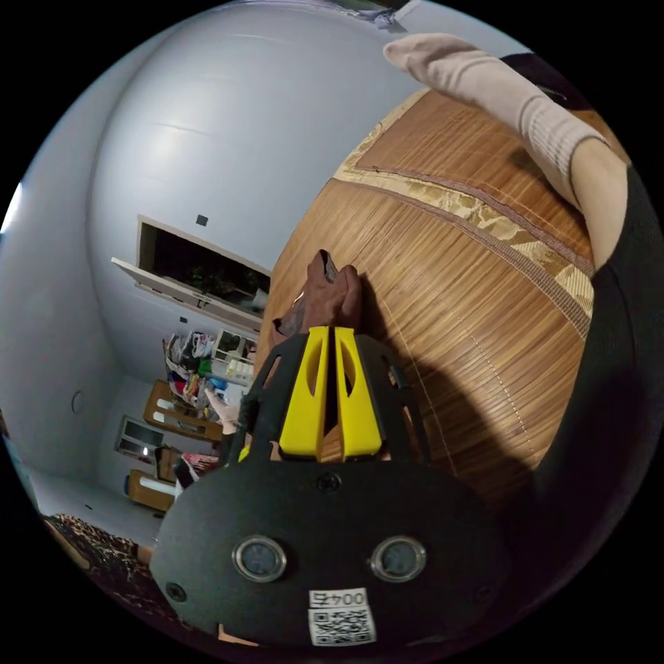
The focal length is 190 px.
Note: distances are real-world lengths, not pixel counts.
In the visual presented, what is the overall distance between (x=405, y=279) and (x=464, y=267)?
0.089 m

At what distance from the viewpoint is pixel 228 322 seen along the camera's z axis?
278.1cm

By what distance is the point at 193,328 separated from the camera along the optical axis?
9.147ft

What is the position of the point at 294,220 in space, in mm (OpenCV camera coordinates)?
(-405, -1184, 1747)

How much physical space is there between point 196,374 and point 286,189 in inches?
114.85

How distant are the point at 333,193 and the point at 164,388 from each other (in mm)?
5777

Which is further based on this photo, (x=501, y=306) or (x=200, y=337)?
(x=200, y=337)

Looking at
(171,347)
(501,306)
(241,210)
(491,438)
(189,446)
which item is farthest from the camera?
(189,446)

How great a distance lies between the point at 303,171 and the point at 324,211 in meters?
1.042

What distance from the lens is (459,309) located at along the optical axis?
0.177 meters

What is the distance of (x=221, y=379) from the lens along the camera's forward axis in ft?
9.073

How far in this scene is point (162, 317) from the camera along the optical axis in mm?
2549

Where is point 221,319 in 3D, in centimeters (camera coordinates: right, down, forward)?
(-175.9, -28.1, 270.8)

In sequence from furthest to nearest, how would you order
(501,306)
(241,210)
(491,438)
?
1. (241,210)
2. (501,306)
3. (491,438)

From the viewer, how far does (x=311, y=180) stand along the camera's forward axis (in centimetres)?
143.0

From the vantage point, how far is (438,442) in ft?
0.494

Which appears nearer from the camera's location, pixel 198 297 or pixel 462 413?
pixel 462 413

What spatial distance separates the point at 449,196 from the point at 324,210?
2.671 ft

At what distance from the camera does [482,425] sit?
0.124 meters

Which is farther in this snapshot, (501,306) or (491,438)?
(501,306)

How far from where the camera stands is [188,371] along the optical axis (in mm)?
2660

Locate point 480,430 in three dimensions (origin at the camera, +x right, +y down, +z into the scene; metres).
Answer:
(0.123, 0.079, 0.123)

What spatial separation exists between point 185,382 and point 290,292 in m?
3.332
